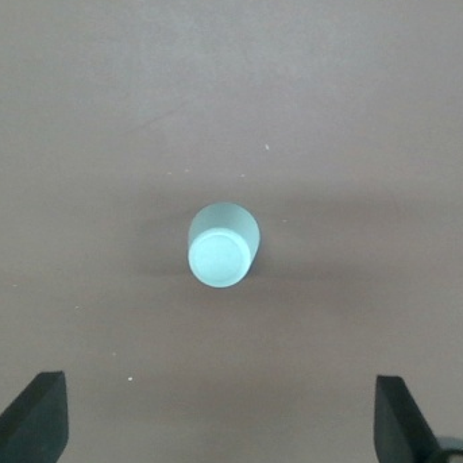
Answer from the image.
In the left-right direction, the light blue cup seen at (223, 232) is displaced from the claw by 0.020 metres to the left.
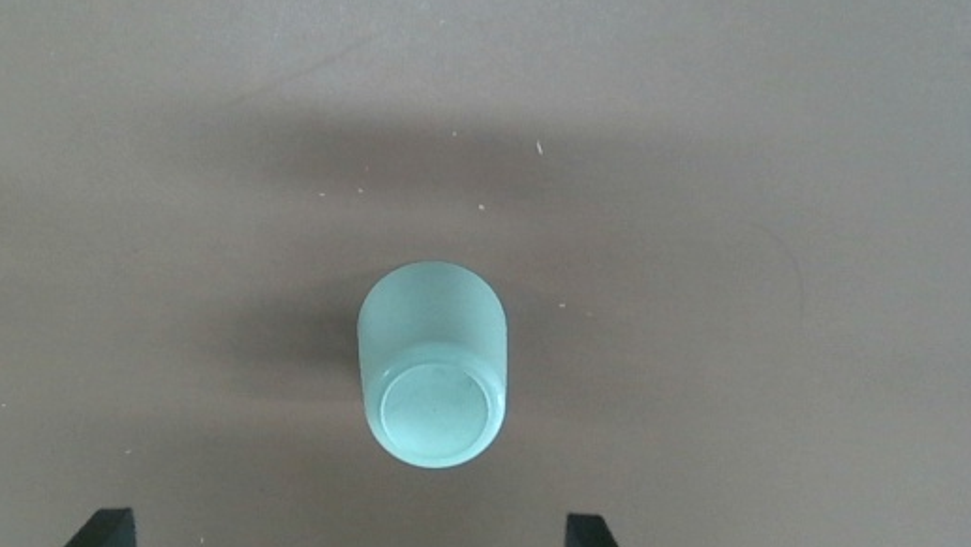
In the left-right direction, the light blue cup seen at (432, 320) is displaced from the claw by 0.023 metres to the right.
